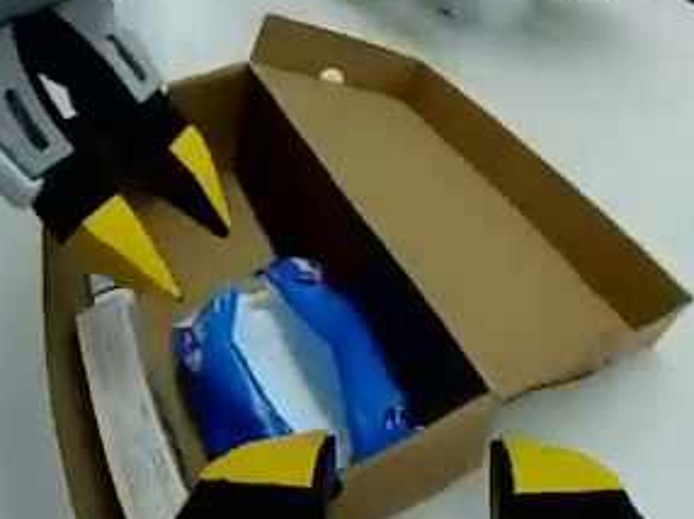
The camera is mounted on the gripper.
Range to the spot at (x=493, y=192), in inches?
13
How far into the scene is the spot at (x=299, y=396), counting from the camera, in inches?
8
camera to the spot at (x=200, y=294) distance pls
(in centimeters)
31
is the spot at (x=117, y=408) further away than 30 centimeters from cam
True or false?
False.
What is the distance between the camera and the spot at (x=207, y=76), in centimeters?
34
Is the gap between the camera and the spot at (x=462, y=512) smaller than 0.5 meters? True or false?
True.
